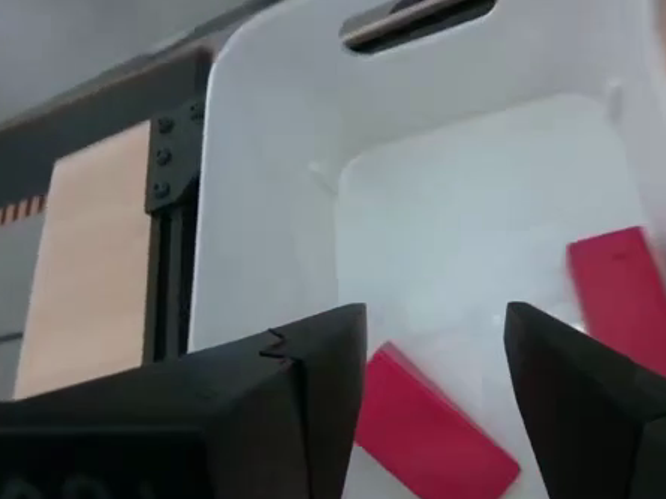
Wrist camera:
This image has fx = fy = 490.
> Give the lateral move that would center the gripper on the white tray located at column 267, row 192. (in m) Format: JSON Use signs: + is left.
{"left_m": 0.056}
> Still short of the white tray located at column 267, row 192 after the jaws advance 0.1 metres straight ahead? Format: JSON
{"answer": false}
